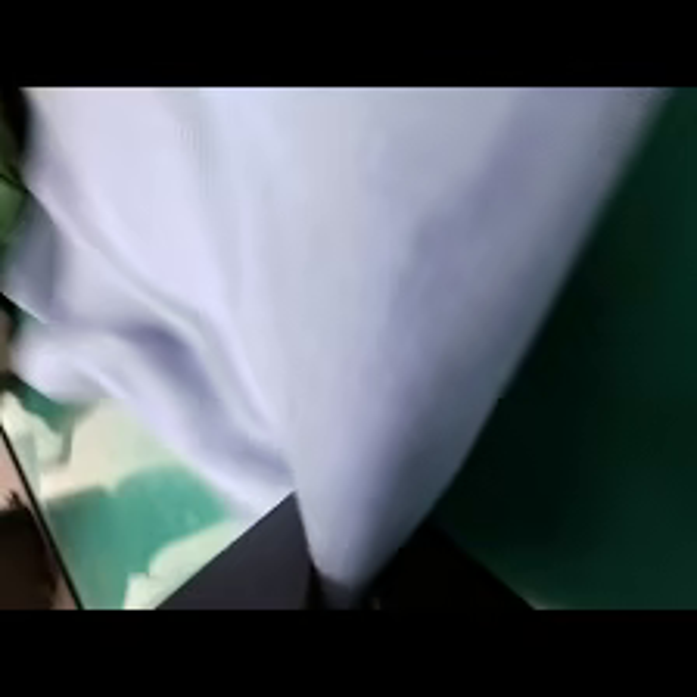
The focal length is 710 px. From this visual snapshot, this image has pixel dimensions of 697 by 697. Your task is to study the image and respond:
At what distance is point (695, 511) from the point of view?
0.144 m

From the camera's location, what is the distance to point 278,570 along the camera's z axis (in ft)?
0.381

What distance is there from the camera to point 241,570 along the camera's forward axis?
0.116 meters
